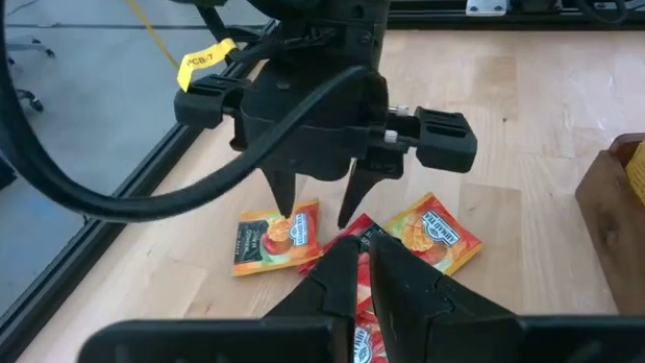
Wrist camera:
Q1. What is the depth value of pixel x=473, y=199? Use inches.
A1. Roughly 11.2 inches

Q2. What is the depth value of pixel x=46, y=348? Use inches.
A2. Roughly 10.1 inches

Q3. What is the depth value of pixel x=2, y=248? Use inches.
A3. Roughly 60.8 inches

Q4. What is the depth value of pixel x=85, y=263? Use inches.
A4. Roughly 11.7 inches

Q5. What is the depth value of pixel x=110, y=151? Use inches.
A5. Roughly 74.5 inches

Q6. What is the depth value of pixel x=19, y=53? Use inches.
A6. Roughly 121.5 inches

